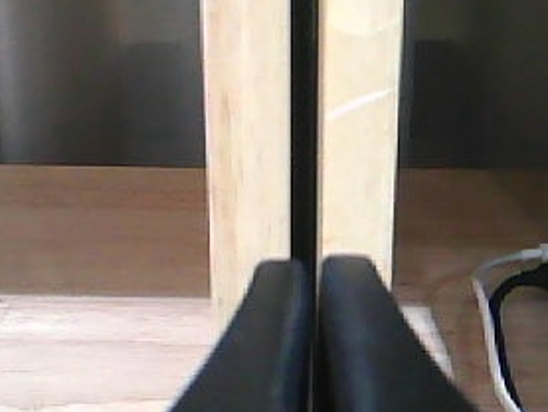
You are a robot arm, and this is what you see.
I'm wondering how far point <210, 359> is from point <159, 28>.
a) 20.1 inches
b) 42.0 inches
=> a)
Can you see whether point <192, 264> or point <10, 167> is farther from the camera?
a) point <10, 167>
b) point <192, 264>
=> a)
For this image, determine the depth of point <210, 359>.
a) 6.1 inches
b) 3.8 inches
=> b)
